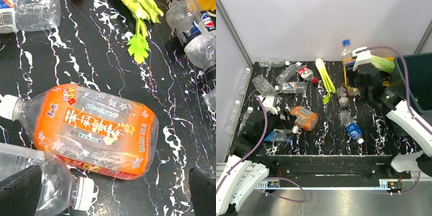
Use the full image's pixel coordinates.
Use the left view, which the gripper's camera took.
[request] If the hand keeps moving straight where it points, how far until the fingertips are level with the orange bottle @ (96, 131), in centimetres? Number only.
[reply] 12.3
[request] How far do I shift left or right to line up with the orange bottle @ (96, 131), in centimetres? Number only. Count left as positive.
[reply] 2.3
